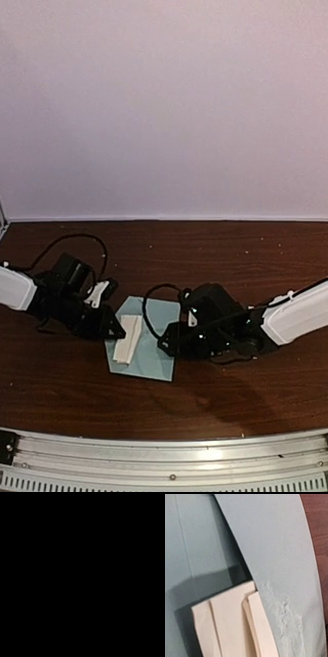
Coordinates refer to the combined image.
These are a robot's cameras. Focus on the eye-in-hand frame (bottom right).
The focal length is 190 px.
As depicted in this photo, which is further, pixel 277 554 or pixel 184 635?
pixel 277 554

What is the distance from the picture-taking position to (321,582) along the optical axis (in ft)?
0.567

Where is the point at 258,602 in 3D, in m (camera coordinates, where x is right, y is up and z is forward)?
(0.006, -0.014, 0.099)

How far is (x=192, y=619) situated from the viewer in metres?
0.082

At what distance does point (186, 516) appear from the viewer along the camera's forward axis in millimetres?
85

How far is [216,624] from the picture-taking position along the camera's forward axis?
0.080m

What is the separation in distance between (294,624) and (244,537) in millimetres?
65

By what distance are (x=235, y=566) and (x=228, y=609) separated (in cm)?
2.5

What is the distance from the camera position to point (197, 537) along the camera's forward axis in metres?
0.088

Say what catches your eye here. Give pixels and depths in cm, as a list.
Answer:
- folded cream letter (236, 642): 8.5 cm

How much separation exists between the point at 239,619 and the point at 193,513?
55 millimetres

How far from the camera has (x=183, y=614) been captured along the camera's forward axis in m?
0.079

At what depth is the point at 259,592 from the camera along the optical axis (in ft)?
0.337

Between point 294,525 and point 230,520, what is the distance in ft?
0.202

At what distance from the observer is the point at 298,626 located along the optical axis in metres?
0.128

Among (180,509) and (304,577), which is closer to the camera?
(180,509)

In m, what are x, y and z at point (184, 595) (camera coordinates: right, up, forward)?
(-0.027, -0.008, 0.081)
